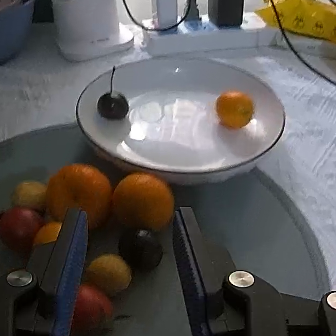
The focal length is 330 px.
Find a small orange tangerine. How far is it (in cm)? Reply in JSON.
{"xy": [233, 108], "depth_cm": 26.7}
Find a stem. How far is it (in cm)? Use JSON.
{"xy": [112, 81], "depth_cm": 32.4}
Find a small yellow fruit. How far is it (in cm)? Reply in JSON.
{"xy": [108, 272], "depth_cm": 17.0}
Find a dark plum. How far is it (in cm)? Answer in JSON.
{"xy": [140, 249], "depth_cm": 17.8}
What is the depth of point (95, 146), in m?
0.234
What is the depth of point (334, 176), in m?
0.232
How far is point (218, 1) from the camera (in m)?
0.389
